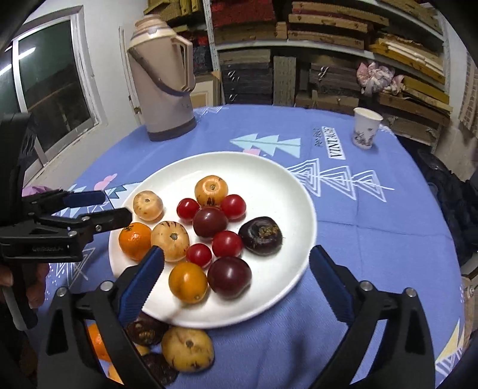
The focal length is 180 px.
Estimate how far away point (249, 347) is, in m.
0.126
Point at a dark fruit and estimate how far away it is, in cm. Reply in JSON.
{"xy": [260, 235], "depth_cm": 18.5}
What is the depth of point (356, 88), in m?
0.882
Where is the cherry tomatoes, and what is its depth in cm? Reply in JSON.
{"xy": [227, 244], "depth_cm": 17.2}
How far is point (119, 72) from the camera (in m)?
0.996
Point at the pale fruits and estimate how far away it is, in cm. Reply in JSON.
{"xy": [170, 241], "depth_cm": 17.8}
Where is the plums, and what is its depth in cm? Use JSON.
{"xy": [229, 277], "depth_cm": 14.3}
